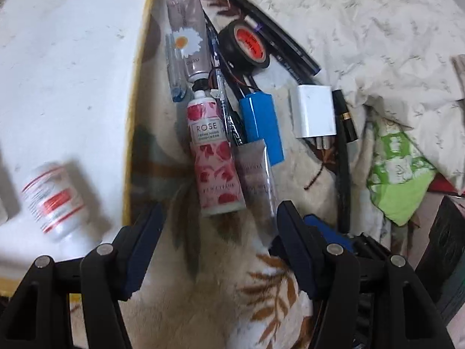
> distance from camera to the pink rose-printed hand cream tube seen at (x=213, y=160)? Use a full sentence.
The camera is separated from the pink rose-printed hand cream tube seen at (x=213, y=160) by 18.6 centimetres.
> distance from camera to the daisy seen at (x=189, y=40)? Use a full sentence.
The camera is separated from the daisy seen at (x=189, y=40) by 19.7 centimetres.
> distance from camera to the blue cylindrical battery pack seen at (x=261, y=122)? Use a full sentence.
The camera is separated from the blue cylindrical battery pack seen at (x=261, y=122) by 20.2 centimetres.
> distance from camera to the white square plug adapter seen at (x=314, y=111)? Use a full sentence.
The camera is separated from the white square plug adapter seen at (x=314, y=111) by 22.9 centimetres.
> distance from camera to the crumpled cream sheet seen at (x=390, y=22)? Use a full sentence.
The camera is separated from the crumpled cream sheet seen at (x=390, y=22) by 23.3 centimetres.
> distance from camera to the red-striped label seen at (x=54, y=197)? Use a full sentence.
The camera is separated from the red-striped label seen at (x=54, y=197) by 10.8 centimetres.
